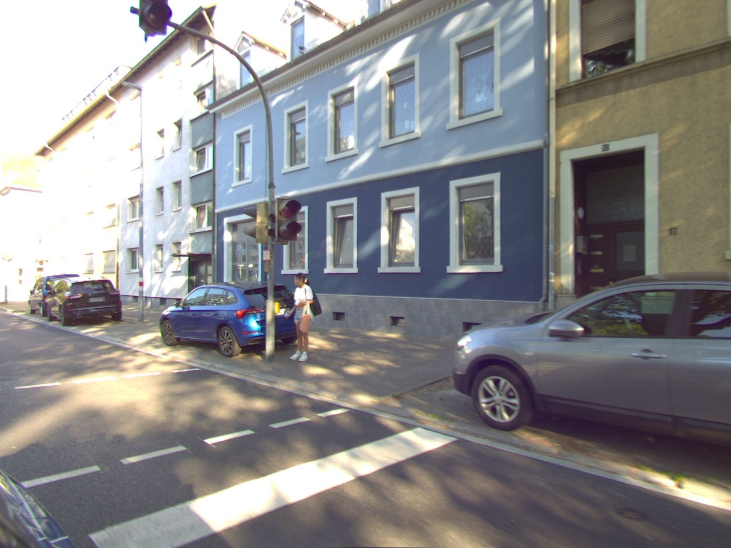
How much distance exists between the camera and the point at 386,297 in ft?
39.5

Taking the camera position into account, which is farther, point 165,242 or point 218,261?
point 165,242

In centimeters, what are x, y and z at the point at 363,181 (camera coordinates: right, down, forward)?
(-4, -248, 1263)

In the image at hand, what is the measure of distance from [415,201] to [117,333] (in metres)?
9.97

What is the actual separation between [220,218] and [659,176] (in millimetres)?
15258

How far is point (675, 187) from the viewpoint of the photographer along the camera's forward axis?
7.42m

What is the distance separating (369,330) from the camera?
12.3 metres

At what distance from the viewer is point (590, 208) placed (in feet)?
30.8

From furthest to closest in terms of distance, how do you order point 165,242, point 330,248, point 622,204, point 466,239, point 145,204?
point 145,204 → point 165,242 → point 330,248 → point 466,239 → point 622,204

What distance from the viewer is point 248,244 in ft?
56.8

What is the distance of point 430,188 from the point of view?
36.2 ft

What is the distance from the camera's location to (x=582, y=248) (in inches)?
347

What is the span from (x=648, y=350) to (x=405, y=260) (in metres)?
9.02

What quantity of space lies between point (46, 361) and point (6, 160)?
210 ft

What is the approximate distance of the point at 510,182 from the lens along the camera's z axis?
31.4ft

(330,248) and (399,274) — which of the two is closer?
(399,274)

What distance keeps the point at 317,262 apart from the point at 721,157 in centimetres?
1018

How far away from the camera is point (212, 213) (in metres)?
18.8

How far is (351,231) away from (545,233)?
7.06 m

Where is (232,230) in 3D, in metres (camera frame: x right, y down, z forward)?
(-5.25, -1.67, 18.26)

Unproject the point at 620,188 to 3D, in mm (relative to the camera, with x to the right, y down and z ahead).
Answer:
(5099, -1661, 8921)

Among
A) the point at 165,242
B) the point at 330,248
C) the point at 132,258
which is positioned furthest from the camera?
the point at 132,258

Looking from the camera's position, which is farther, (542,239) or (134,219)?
(134,219)
